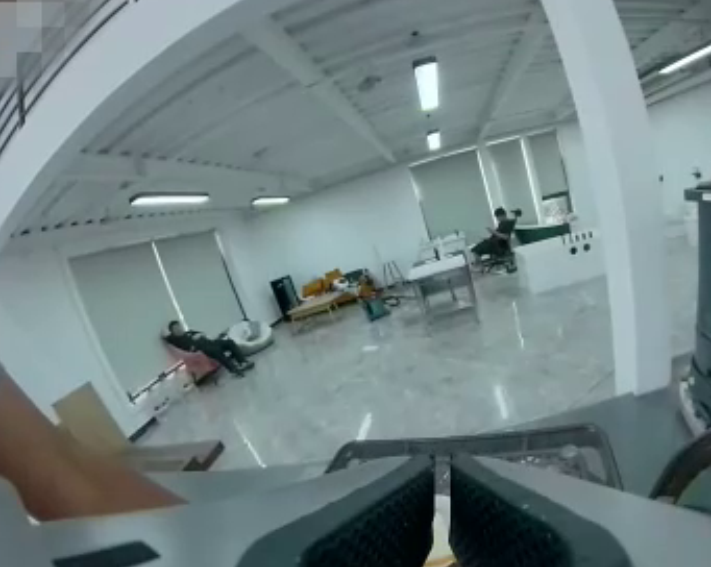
I'm wondering how far the point at <257, 313> is from the point at <695, 142>. Give it in metres. A rough figure will do. Answer: About 8.5 metres.
In the actual world, the point at <564, 115> is how far from the point at <689, 88>, in metres? A rough figure will do. Answer: About 2.2 metres.
What's the as-the-crow-flies distance from the point at <655, 234> to the point at <455, 424>, in metres? A rough figure will do. Answer: About 1.7 metres.
